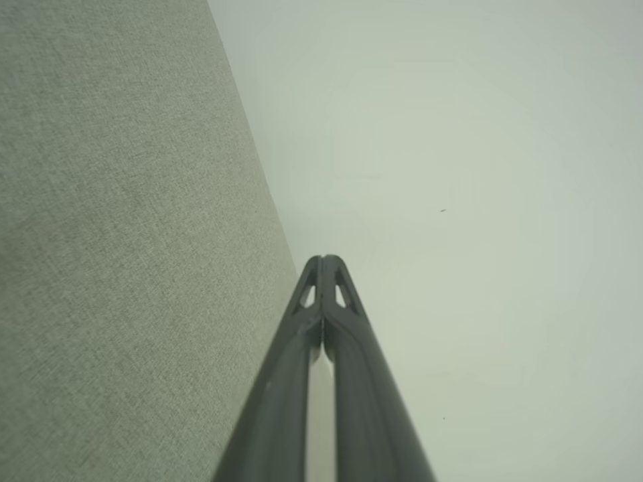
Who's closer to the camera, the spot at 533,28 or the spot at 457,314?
spot at 533,28
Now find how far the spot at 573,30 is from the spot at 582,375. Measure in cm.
64.7
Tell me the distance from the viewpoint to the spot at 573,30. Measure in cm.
41.0
